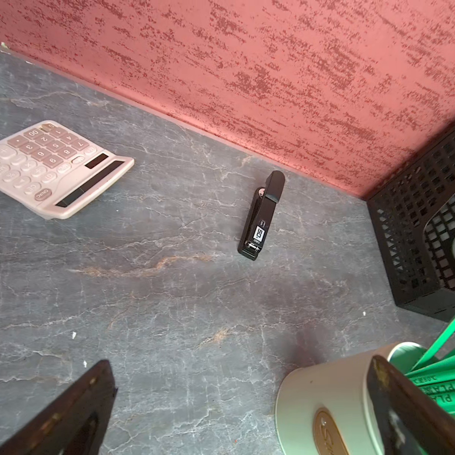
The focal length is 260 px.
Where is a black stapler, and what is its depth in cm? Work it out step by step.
Pixel: (261, 217)
Opposite edges: (246, 257), (276, 170)
Size in the image = √((276 − 246)² + (257 − 170)²) = 92 px
Actual size ≈ 14.9 cm
Depth = focal length × actual size / size in the image = 260 × 14.9 / 92 = 42.1 cm
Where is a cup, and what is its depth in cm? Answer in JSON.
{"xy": [323, 398], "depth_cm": 23.1}
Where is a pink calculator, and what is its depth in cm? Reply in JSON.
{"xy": [48, 169], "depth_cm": 30.8}
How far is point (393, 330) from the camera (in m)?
0.454
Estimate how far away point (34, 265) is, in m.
0.272
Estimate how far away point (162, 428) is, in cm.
24.9
